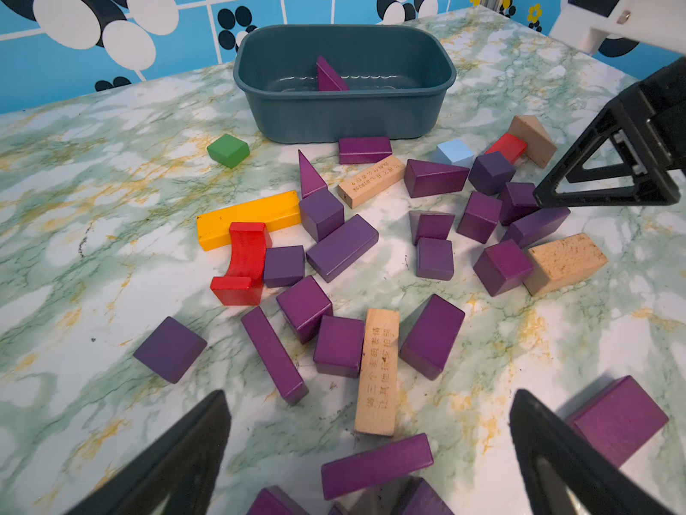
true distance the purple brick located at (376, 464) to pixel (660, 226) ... 35.8 centimeters
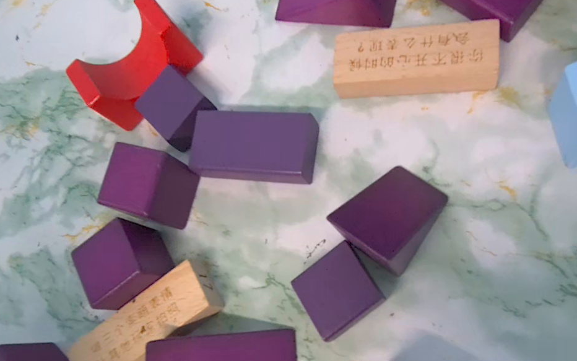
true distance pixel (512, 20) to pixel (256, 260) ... 15.4 centimeters
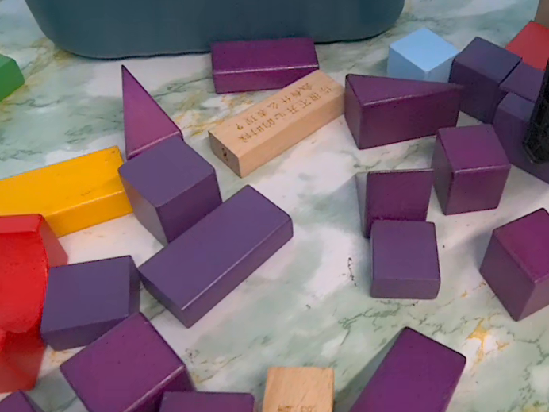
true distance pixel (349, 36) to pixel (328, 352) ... 20.5 centimeters
